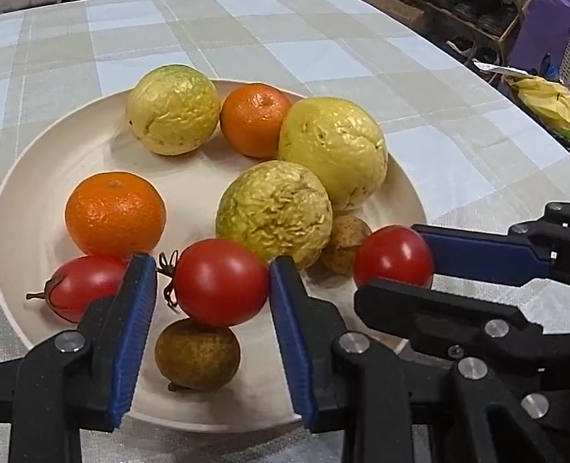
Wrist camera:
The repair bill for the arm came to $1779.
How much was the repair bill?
$1779
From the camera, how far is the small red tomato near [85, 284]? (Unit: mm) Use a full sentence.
The depth of the small red tomato near [85, 284] is 145 mm.
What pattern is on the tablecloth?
A checked pattern
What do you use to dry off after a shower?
A towel
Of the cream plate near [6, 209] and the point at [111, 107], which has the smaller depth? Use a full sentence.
Of the cream plate near [6, 209] and the point at [111, 107], the shallower in depth is the cream plate near [6, 209].
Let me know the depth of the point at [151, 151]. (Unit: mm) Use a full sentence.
The estimated depth of the point at [151, 151] from the camera is 230 mm.
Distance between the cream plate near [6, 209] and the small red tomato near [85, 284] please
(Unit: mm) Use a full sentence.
Going straight from the cream plate near [6, 209] to the small red tomato near [85, 284] covers 66 mm.
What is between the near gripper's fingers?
A red tomato with a green stem is between the fingers.
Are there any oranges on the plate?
Yes, there are orange citrus fruits on the plate.
